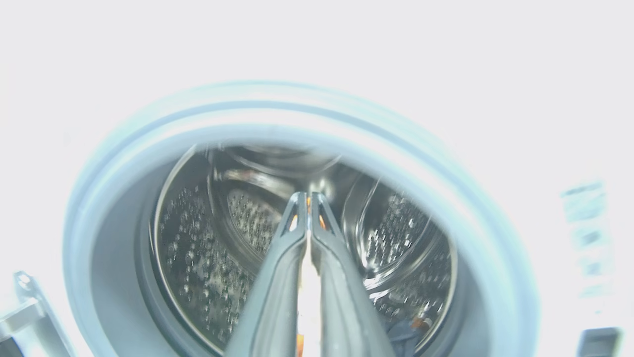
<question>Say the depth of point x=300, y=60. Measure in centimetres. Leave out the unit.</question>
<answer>10.9</answer>
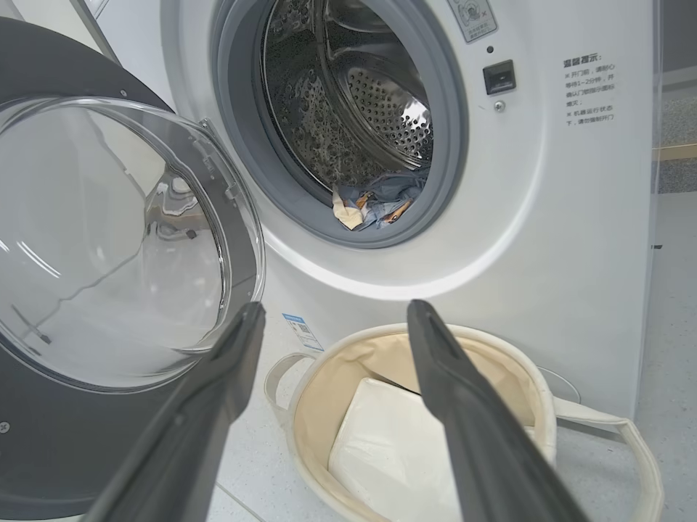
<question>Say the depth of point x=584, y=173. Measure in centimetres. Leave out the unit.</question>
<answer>28.4</answer>
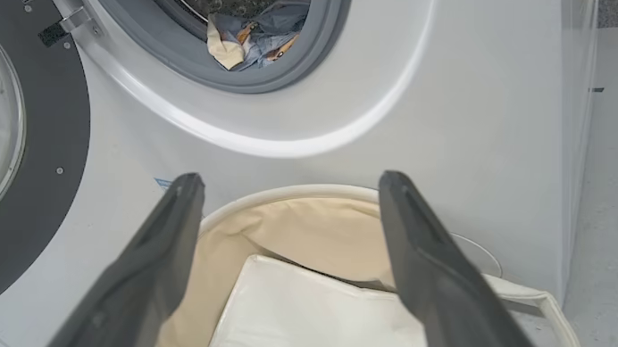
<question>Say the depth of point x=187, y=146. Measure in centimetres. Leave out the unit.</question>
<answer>60.1</answer>
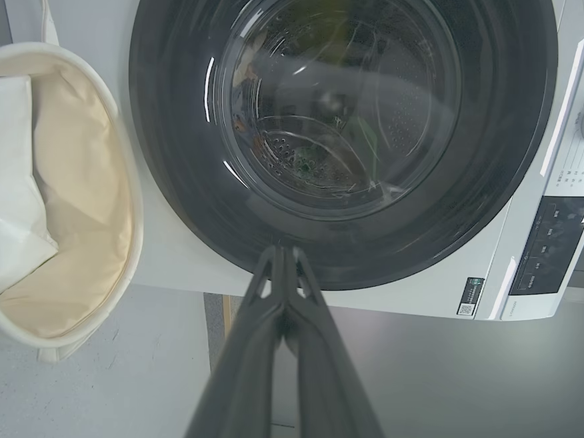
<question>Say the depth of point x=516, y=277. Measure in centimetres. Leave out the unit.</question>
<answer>37.0</answer>
